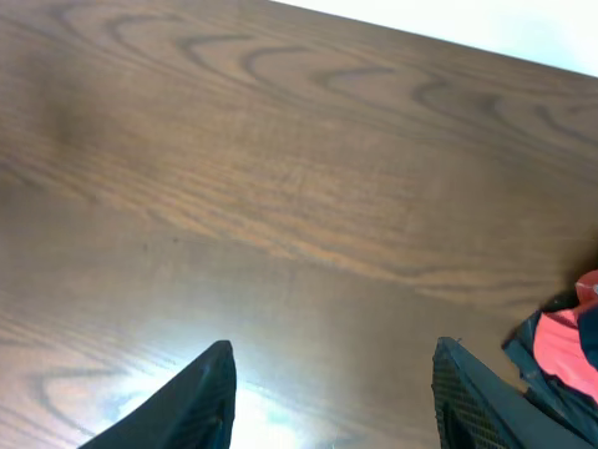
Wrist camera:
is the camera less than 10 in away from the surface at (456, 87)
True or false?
False
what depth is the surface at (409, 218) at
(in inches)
Depth: 19.8 in.
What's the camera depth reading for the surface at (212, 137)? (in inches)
Looks like 21.5 in.
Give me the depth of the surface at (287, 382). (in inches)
That's 18.6 in.
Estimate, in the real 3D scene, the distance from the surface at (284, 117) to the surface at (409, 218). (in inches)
I get 8.4 in.
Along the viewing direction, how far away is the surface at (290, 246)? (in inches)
The surface at (290, 246) sits about 20.0 in away.
